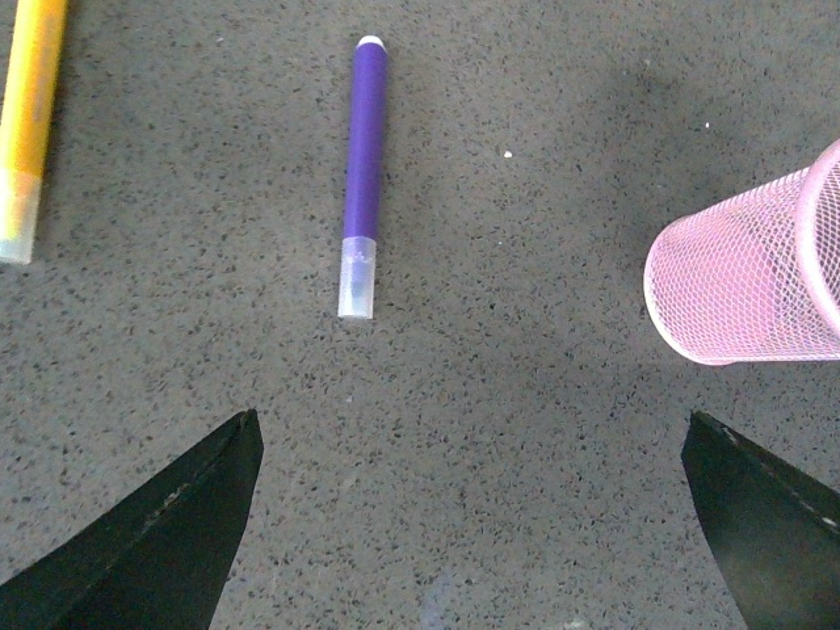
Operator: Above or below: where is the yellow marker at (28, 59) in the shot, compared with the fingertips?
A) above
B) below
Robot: A)
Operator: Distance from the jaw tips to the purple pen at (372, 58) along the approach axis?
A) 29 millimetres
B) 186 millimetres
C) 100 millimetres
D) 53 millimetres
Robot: B)
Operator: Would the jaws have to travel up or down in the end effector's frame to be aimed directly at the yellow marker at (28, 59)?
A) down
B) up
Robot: B)
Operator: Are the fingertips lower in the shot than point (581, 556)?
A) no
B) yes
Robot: A)
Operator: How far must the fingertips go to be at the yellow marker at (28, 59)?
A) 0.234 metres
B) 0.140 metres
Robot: A)
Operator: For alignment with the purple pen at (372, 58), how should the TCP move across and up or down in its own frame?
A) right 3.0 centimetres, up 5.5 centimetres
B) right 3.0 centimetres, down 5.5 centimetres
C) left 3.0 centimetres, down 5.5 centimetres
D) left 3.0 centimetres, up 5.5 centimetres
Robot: D)
